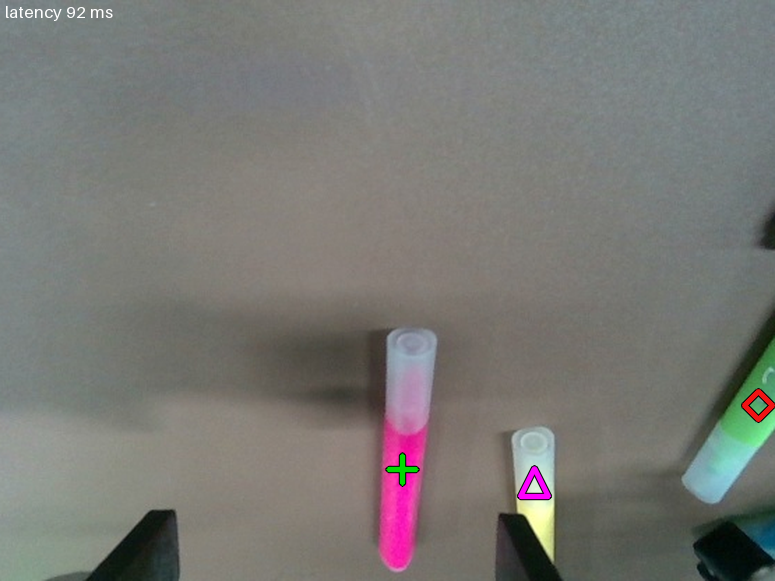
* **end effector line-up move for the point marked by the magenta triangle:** Right: 7.5 cm, up: 0.2 cm.
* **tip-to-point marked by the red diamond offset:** Right: 14.5 cm, up: 3.8 cm, forward: 2.6 cm.
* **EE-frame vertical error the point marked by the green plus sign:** Up: 1.1 cm.
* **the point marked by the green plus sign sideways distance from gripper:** Right: 2.2 cm.
